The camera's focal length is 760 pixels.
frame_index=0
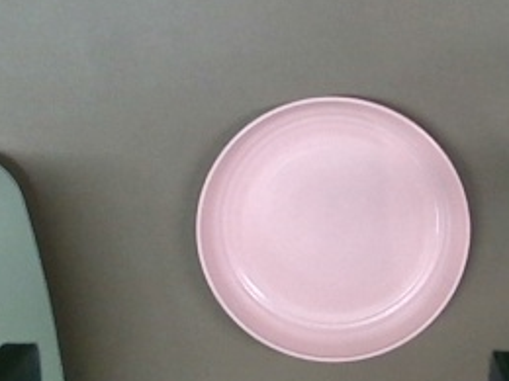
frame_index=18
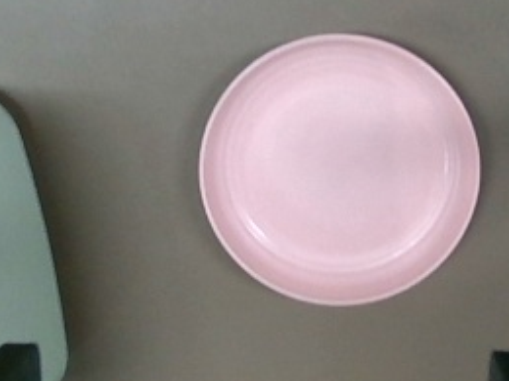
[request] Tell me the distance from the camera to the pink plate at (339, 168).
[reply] about 55.3 centimetres
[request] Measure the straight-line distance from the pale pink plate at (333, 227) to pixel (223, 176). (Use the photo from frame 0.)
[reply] about 9.0 centimetres
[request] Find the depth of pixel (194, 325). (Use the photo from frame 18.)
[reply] about 60.3 centimetres
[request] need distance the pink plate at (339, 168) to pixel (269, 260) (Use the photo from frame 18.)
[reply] about 8.5 centimetres
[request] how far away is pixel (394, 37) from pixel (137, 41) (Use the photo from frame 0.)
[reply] about 18.8 centimetres
